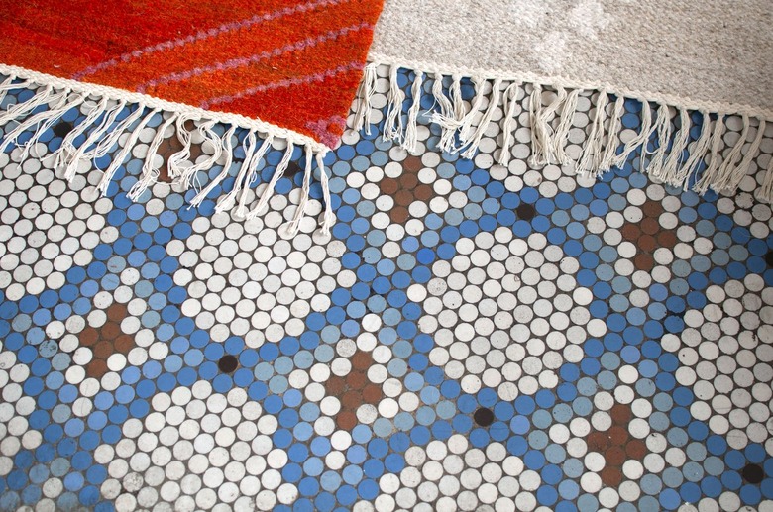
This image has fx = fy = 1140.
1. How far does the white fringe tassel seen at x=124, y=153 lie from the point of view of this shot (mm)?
Close to 1176 millimeters.
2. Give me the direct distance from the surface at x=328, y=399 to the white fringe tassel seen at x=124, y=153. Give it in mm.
Roughly 333 millimeters.
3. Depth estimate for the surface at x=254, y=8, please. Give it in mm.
Looks like 1218 millimeters.
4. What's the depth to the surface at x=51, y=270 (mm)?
Its depth is about 1145 millimeters.
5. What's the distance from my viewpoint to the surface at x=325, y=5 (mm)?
1222 millimeters, roughly.
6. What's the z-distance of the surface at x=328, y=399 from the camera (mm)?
Roughly 1106 millimeters from the viewpoint.
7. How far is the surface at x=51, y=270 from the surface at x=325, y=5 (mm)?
Straight line: 400 millimeters.
